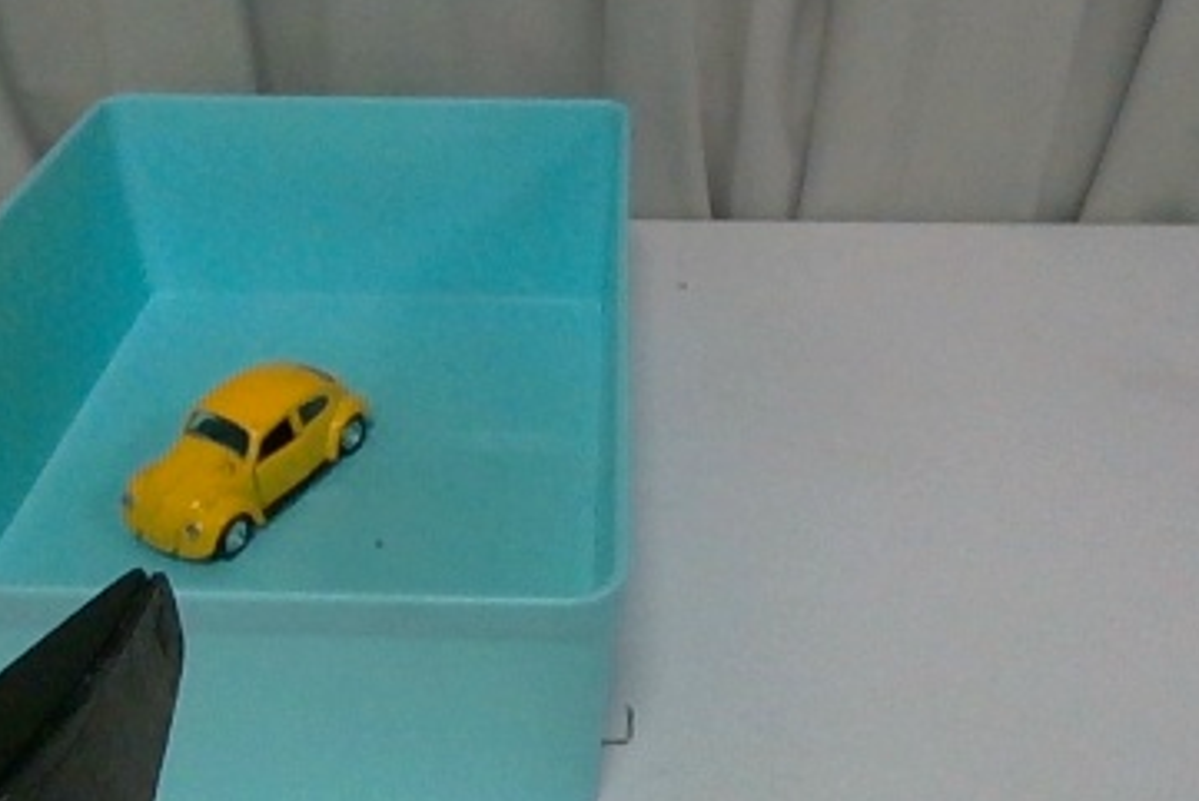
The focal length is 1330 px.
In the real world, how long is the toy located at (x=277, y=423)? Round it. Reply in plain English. The longest visible dimension of the toy located at (x=277, y=423) is 9 cm.
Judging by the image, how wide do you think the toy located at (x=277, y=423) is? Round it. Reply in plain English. To grasp the toy located at (x=277, y=423), the gripper must open about 5 cm.
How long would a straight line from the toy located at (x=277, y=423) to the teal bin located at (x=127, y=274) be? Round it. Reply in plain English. A string stretched from the toy located at (x=277, y=423) to the teal bin located at (x=127, y=274) would measure 17 cm.
